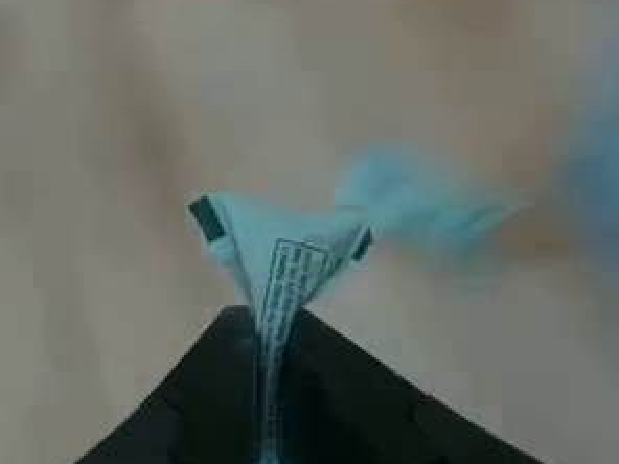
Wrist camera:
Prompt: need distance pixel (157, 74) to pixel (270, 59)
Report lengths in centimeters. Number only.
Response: 3.9

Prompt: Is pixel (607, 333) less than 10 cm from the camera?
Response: No

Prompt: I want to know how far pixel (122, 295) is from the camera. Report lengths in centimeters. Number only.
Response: 18.9

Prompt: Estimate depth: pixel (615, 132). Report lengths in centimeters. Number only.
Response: 21.3

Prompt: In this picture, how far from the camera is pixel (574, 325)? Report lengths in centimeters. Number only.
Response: 21.0

